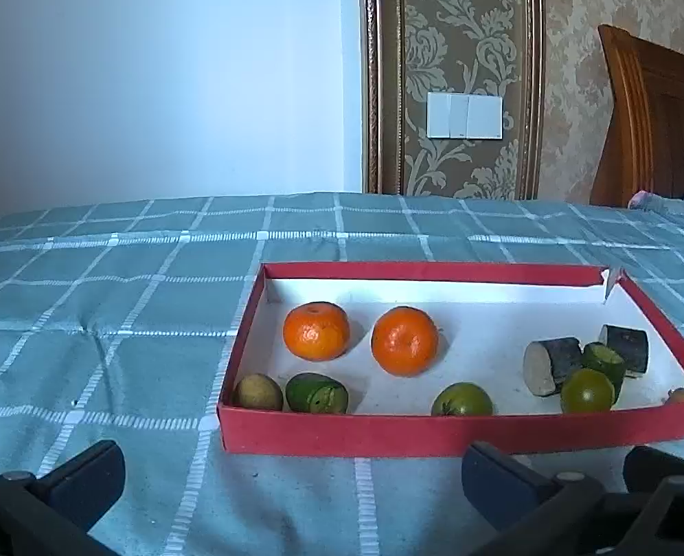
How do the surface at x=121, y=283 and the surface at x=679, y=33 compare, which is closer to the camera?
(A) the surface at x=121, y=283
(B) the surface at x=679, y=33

A

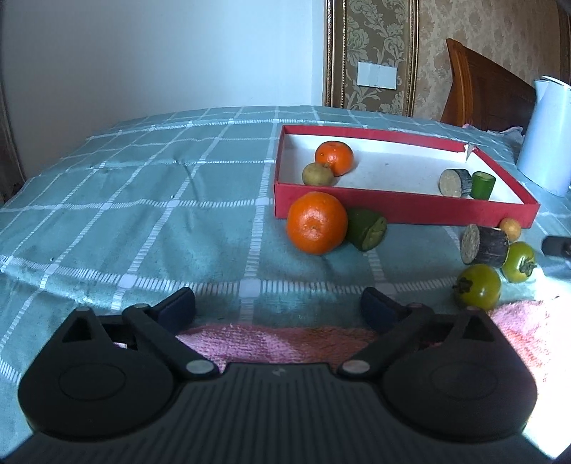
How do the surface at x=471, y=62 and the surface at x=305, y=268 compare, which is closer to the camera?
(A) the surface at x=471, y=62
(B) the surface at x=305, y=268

B

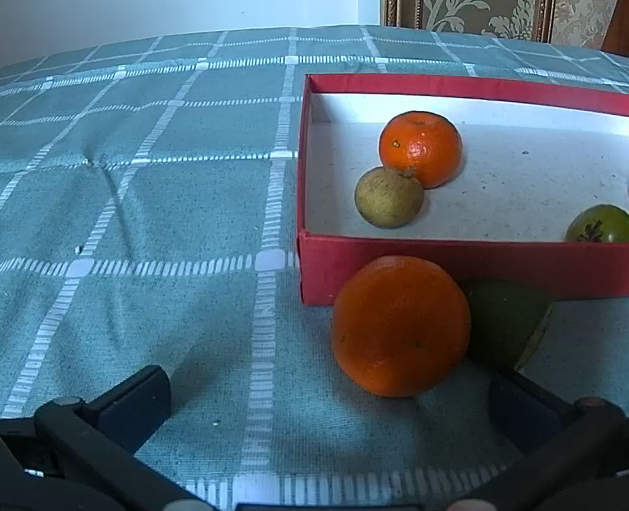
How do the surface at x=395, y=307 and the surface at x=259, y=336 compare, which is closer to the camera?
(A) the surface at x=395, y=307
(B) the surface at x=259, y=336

A

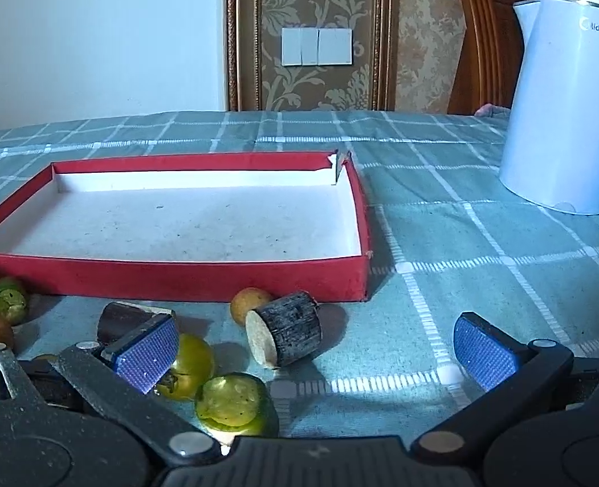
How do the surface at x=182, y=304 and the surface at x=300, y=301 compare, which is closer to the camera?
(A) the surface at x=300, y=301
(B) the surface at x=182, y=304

A

